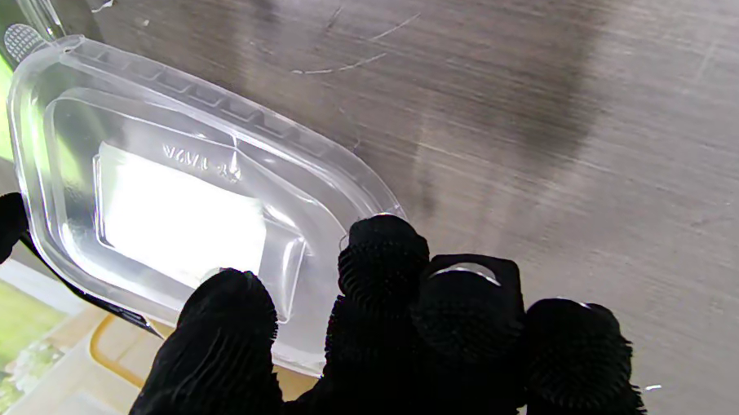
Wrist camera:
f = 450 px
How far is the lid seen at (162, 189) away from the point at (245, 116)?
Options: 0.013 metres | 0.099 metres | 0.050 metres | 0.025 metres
0.050 metres

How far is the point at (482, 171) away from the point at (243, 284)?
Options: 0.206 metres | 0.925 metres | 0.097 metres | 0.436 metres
0.097 metres

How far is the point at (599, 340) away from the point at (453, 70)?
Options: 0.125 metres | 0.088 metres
0.088 metres

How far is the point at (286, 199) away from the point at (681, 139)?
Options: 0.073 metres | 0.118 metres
0.118 metres

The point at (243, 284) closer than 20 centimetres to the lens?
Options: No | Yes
Yes

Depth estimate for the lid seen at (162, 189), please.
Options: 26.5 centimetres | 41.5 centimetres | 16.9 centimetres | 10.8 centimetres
16.9 centimetres

